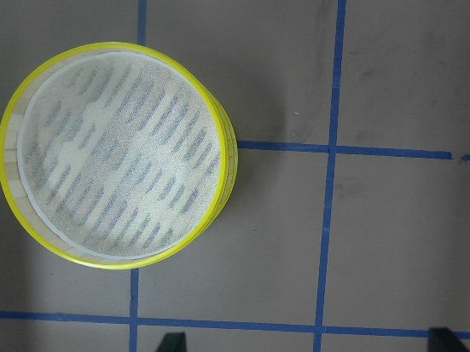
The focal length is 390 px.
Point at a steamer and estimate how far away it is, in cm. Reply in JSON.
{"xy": [115, 154], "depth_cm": 40.7}
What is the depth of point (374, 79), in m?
0.486
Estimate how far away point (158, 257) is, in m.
0.384
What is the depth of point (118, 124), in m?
0.402
